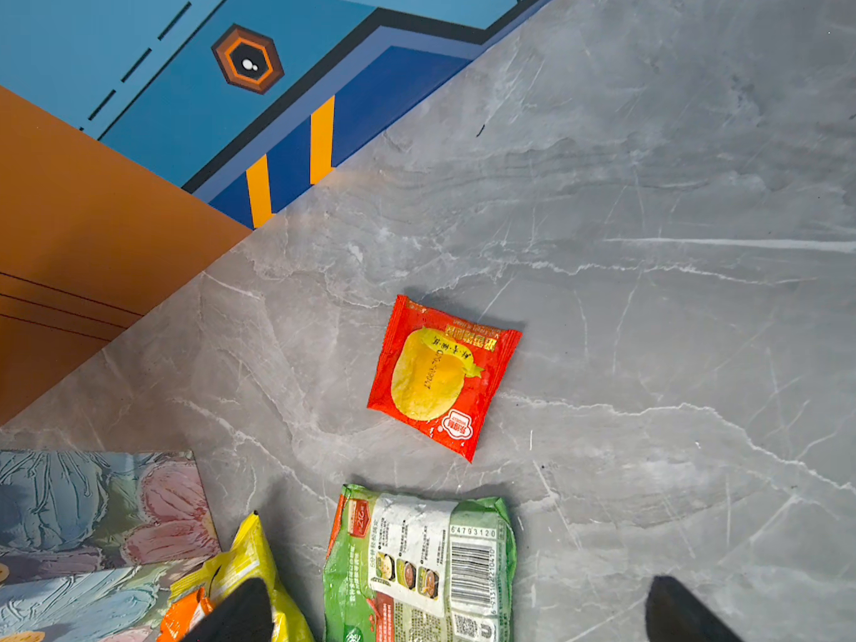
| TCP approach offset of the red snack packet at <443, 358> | 20cm. |
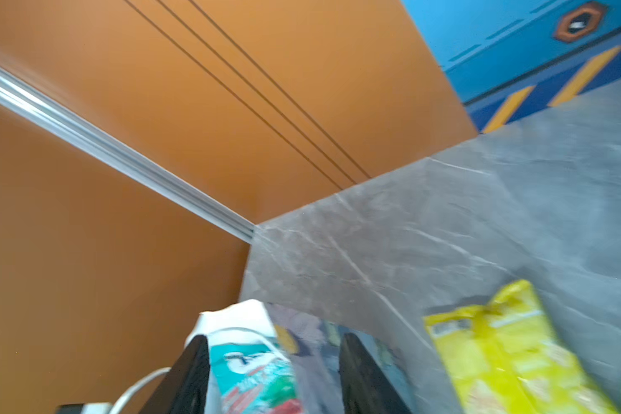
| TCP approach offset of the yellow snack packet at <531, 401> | 10cm. |
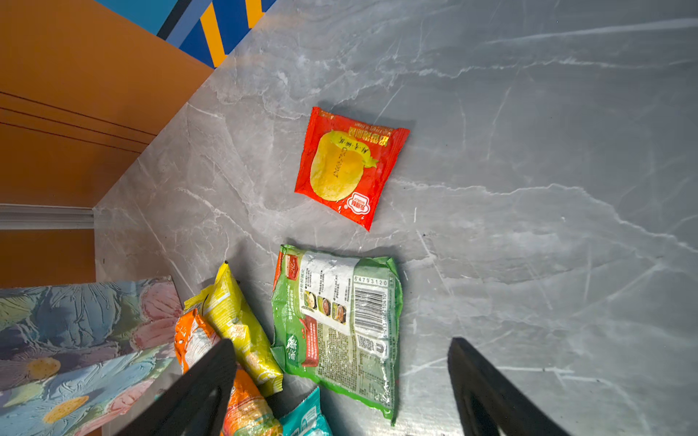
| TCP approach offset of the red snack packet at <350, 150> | 16cm. |
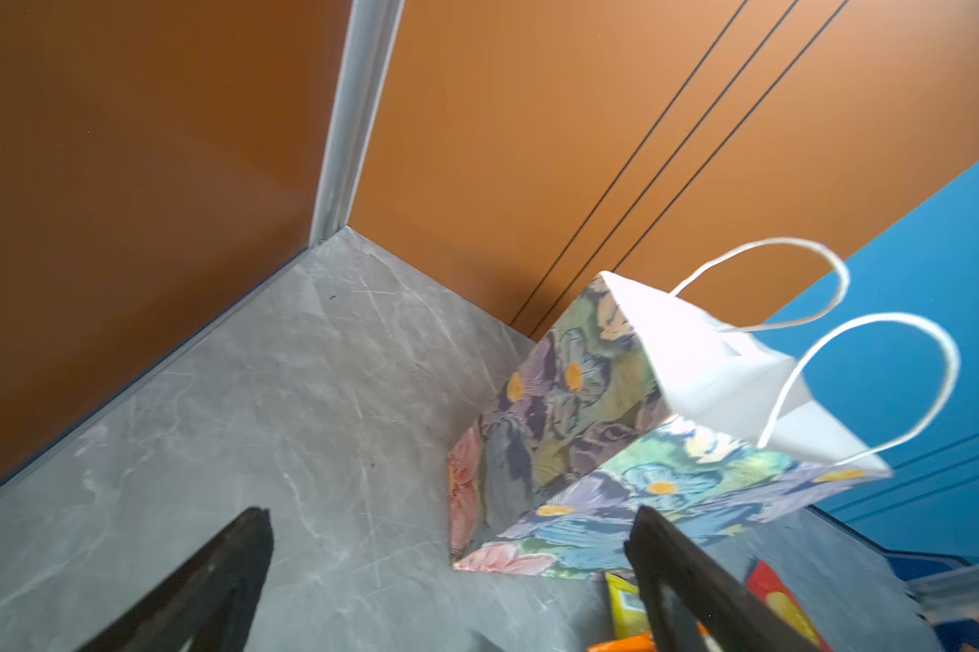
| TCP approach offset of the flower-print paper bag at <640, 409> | 9cm. |
